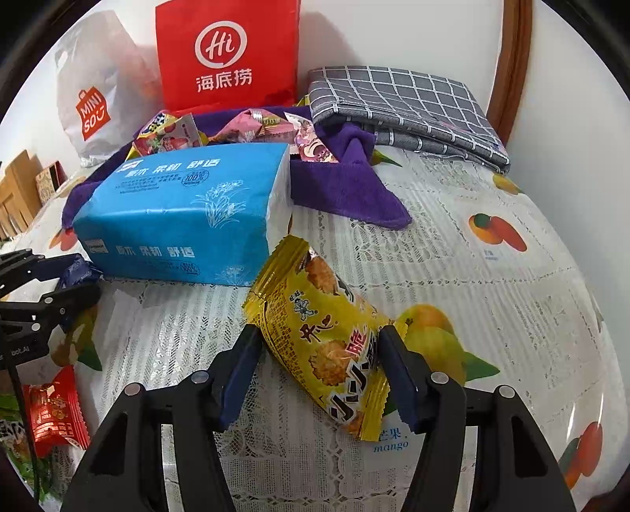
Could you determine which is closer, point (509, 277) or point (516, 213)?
point (509, 277)

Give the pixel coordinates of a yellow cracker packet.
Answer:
(323,335)

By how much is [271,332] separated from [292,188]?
0.13 metres

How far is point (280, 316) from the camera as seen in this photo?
9.8cm

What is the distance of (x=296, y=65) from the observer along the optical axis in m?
0.28

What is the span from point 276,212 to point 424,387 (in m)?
0.11

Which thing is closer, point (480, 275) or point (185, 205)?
point (185, 205)

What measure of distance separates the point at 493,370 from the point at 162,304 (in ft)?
0.69

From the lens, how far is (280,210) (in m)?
0.14

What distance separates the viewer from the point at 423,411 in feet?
0.20

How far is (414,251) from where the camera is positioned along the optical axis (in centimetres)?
17.1

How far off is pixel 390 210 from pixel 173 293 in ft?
0.56

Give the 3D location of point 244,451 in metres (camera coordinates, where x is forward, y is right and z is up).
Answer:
(0.082, -0.034, -0.082)

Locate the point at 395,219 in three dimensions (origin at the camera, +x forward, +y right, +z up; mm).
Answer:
(182, 60, 38)

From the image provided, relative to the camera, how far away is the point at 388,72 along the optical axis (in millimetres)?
342

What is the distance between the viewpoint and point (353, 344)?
9.7 centimetres

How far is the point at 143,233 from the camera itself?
0.362ft

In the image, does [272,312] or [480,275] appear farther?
[480,275]

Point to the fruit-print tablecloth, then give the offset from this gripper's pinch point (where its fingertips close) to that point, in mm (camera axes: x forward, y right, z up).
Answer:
(492, 315), offset (6, 119, 3)
